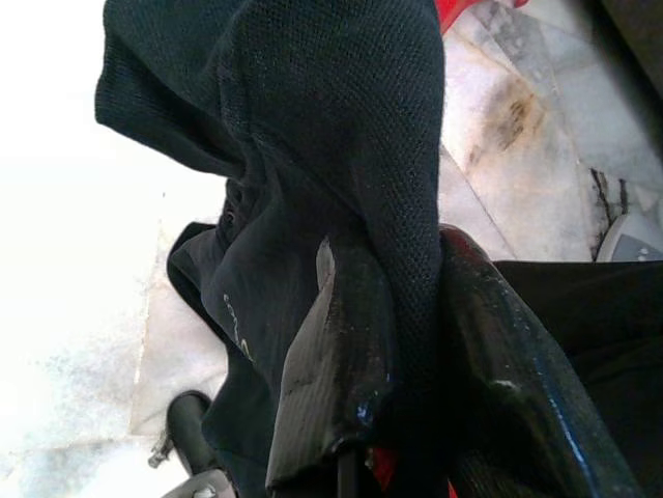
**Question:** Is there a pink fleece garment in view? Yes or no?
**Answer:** no

**Question:** Which is the closer of the two, the surface at 96,143 or the surface at 353,87? Reply in plain English.
**Answer:** The surface at 353,87, it seems.

